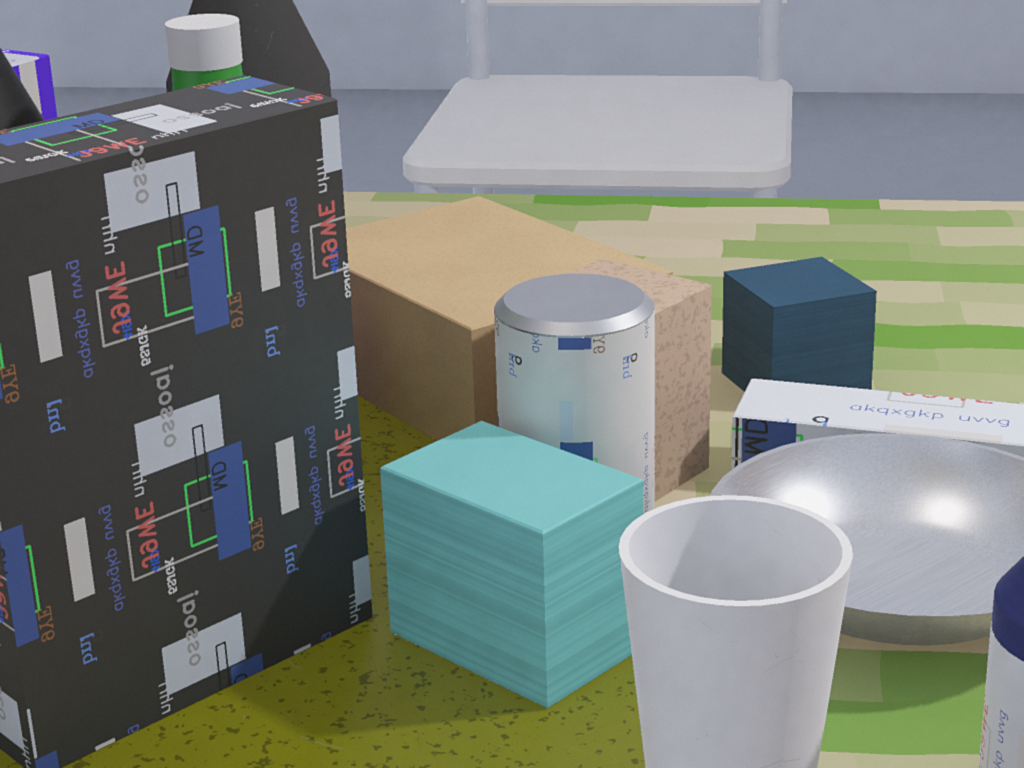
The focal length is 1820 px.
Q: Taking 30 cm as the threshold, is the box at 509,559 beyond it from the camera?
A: yes
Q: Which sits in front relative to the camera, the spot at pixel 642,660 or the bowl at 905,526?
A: The spot at pixel 642,660 is in front.
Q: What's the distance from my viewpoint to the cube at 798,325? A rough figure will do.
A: The cube at 798,325 sits about 92 cm away.
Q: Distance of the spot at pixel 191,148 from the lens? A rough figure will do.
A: Depth: 63 cm.
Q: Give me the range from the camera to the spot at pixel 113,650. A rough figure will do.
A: The spot at pixel 113,650 sits about 67 cm away.
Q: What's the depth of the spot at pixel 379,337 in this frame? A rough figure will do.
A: Close to 93 cm.
